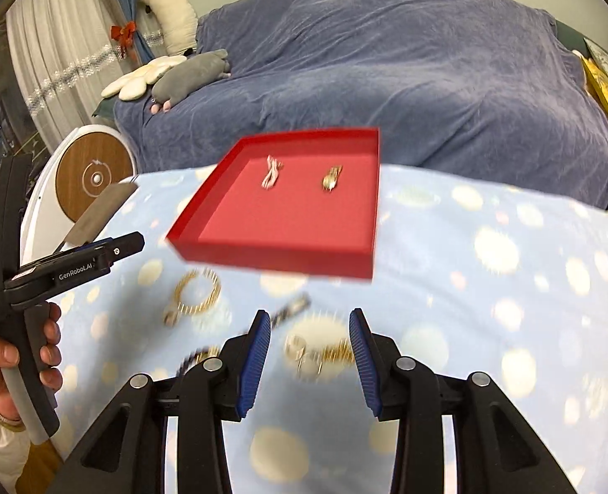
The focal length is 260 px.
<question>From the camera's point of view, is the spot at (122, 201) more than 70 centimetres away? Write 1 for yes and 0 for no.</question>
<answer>0</answer>
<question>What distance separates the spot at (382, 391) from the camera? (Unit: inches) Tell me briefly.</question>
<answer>Along the camera's viewing axis, the spot at (382, 391) is 2.7 inches out.</answer>
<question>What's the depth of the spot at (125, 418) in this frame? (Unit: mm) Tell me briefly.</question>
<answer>The camera sees the spot at (125, 418) at a depth of 50 millimetres.</answer>
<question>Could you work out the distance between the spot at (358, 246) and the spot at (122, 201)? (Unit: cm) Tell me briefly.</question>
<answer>From the spot at (358, 246) to the spot at (122, 201) it is 52.4 centimetres.</answer>
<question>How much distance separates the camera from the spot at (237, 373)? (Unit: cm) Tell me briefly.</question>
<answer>The distance from the camera to the spot at (237, 373) is 7.6 centimetres.</answer>
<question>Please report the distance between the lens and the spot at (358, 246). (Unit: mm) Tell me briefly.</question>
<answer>The depth of the spot at (358, 246) is 279 millimetres.</answer>
